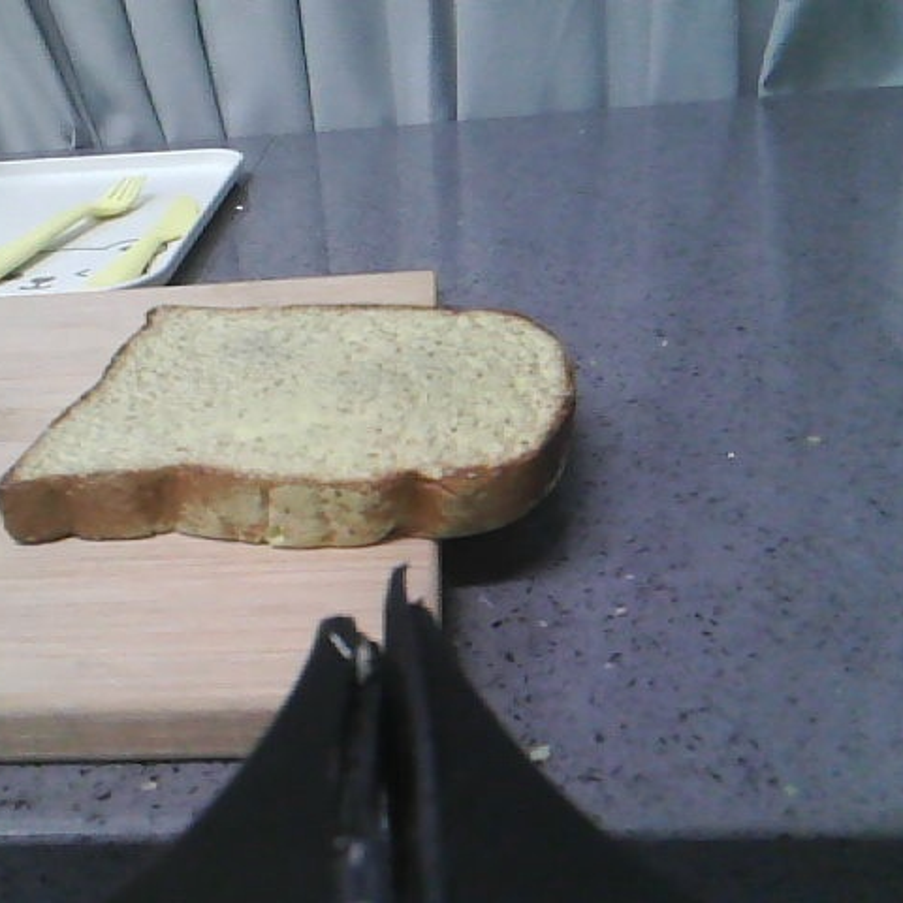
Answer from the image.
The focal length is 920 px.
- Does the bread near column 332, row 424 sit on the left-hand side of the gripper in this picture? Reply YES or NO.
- YES
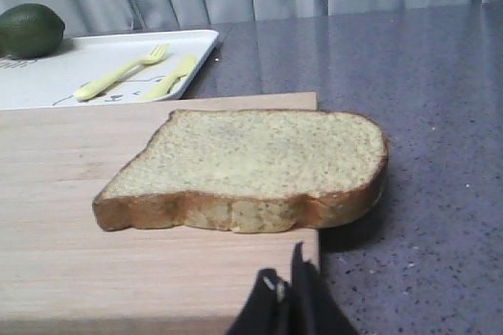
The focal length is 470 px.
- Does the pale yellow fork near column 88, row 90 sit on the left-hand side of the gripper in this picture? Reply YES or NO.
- YES
